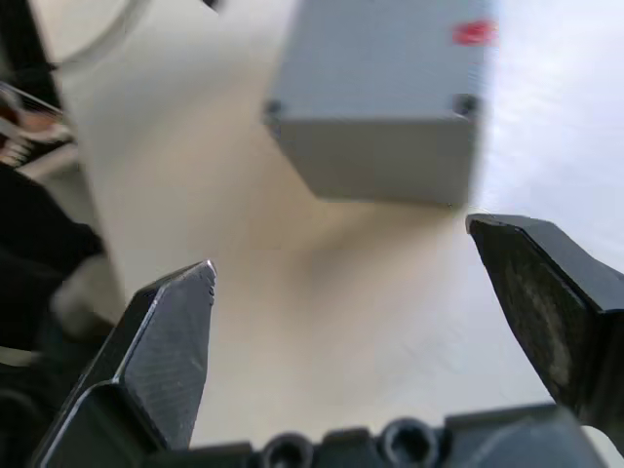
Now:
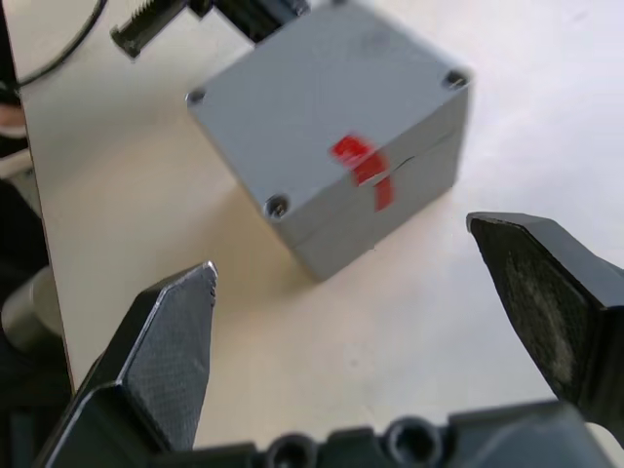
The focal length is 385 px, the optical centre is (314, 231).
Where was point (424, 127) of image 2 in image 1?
moved
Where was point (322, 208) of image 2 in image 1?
moved
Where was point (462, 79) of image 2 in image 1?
moved
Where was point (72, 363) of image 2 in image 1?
hidden
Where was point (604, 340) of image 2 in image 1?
on the gripper
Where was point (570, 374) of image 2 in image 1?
on the gripper
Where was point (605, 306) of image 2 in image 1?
on the gripper
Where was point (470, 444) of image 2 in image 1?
on the gripper
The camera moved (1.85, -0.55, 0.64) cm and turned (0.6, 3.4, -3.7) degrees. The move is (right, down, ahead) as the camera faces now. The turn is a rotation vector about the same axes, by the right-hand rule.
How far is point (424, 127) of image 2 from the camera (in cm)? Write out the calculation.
Match in image 1: it moved, so can't triangulate
Depth: about 12.7 cm
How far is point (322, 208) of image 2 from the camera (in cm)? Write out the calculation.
Match in image 1: it moved, so can't triangulate
Depth: about 12.8 cm
